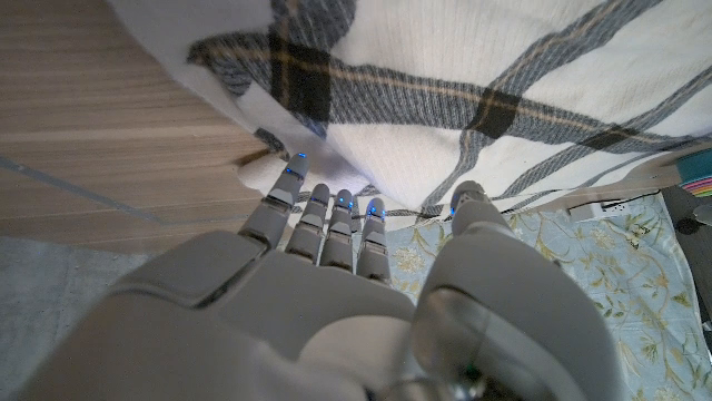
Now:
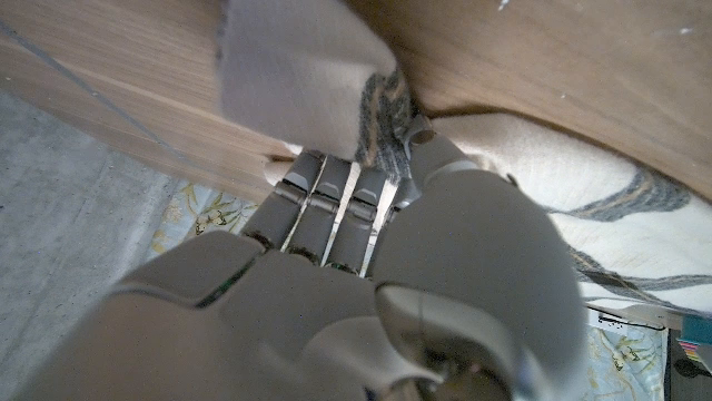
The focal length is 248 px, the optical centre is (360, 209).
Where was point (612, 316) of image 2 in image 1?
[612, 201]
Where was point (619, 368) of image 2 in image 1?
[635, 246]
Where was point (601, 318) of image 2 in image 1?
[603, 207]
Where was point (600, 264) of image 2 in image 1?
[599, 120]
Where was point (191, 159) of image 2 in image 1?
[160, 215]
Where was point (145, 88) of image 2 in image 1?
[74, 127]
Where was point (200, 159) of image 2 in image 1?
[170, 209]
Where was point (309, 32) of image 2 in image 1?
out of view
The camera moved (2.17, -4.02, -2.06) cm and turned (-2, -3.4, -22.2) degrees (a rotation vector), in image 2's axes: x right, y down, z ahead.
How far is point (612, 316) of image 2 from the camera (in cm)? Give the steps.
Match in image 1: (612, 201)
Lens distortion: small, but non-square pixels can throw off triangulation
Depth by eye ~ 74.8 cm
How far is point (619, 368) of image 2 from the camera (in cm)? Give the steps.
Match in image 1: (635, 246)
Lens distortion: small, but non-square pixels can throw off triangulation
Depth by eye ~ 80.5 cm
